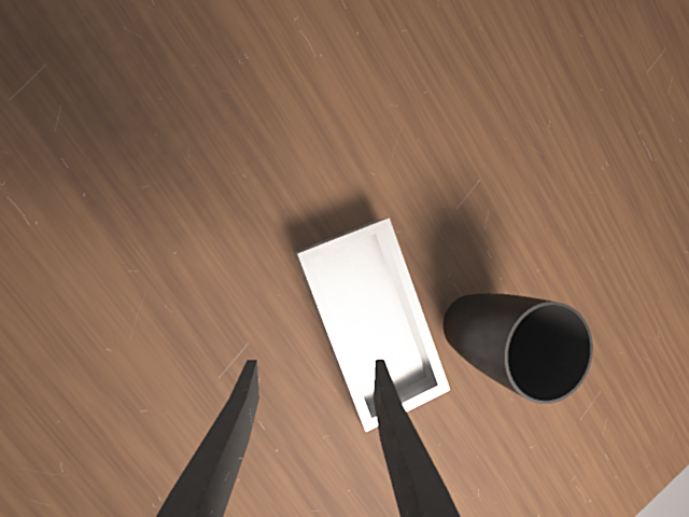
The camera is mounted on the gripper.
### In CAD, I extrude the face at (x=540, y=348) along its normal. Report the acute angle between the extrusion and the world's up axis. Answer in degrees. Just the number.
87

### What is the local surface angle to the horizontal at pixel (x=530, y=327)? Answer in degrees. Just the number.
85

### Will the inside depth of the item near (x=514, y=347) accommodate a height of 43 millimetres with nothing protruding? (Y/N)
Y

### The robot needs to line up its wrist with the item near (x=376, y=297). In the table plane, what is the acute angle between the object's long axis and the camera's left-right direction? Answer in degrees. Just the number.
69

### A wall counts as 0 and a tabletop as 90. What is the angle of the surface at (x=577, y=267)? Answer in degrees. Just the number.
90

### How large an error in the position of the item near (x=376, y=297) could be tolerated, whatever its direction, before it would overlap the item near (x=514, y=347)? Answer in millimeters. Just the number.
14

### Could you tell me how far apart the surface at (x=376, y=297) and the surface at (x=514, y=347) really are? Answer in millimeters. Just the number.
97

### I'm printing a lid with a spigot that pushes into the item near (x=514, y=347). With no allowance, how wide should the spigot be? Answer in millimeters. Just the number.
50

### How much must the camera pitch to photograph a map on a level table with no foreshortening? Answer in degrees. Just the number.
14

